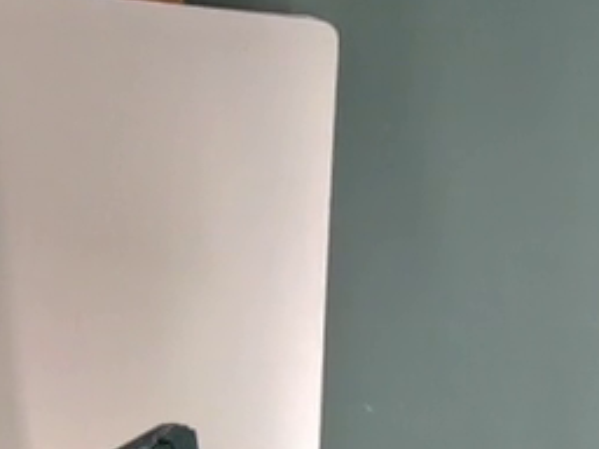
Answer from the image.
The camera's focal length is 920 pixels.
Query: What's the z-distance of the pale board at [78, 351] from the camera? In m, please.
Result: The pale board at [78, 351] sits about 0.286 metres away.
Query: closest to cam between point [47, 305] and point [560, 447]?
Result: That's point [47, 305].
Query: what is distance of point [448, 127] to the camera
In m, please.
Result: The camera is 0.323 metres from point [448, 127].
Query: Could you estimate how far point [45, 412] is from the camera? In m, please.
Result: I'd estimate 0.286 metres.
